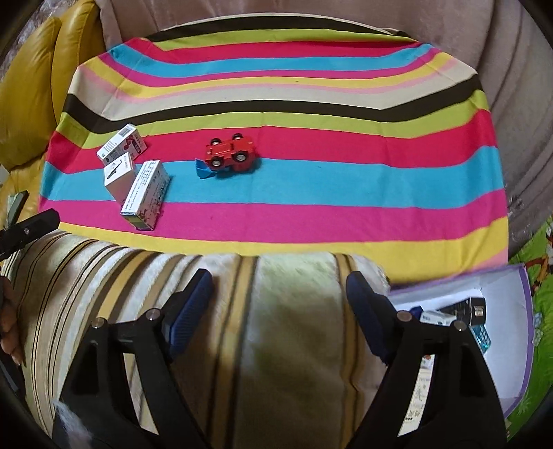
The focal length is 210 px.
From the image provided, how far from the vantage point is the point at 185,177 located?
0.757 feet

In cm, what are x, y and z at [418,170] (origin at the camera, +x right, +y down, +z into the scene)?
(18.4, -5.9, 23.4)

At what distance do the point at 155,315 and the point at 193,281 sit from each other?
0.031 m

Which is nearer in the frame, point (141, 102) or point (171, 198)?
point (171, 198)

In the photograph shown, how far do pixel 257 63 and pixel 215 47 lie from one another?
0.493ft

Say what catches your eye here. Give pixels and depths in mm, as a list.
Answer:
- red toy car (230, 154): 206 mm
- striped beige cushion (242, 328): 93 mm
- long narrow box (145, 193): 181 mm
- barcode box (121, 145): 220 mm
- striped cloth (346, 180): 226 mm

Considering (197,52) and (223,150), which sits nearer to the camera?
(223,150)

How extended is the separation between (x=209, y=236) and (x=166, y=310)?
4.73 inches

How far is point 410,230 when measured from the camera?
0.192m

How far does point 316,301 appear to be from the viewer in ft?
0.352

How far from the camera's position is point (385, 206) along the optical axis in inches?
8.19

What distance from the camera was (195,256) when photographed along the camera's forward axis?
5.61 inches

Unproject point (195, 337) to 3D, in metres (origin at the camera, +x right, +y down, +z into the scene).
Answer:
(-0.042, 0.061, 0.087)

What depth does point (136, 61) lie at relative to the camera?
35.4 cm

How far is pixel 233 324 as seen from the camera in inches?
3.71

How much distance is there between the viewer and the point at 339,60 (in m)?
0.409

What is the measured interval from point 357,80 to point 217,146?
361mm
